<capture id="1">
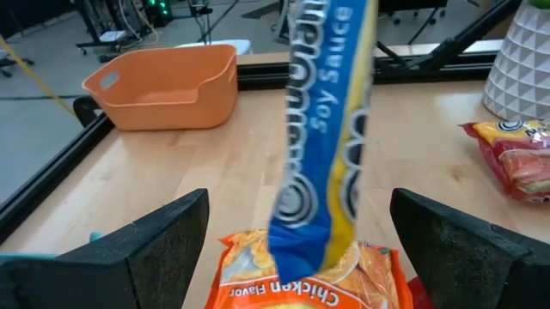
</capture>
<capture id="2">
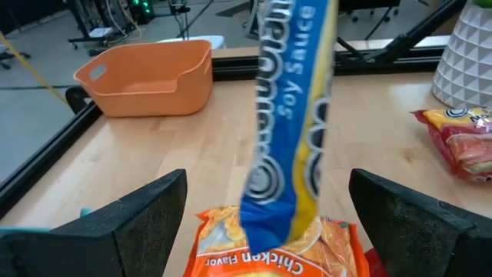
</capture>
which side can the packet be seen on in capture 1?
Right

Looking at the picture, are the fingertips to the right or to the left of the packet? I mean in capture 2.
Left

